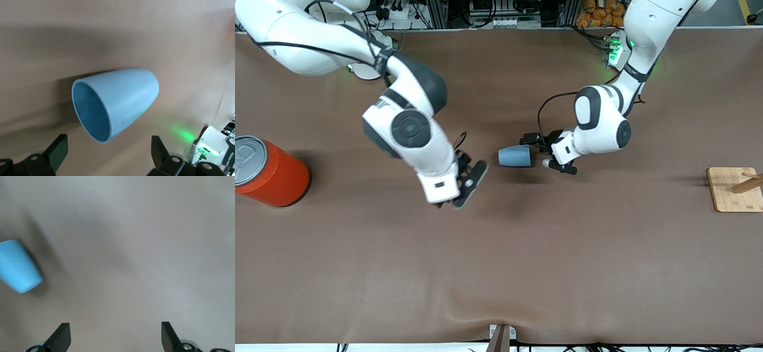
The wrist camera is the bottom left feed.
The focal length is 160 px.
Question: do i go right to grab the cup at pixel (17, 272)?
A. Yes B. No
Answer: B

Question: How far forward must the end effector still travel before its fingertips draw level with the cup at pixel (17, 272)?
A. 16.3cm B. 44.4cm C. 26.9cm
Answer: A

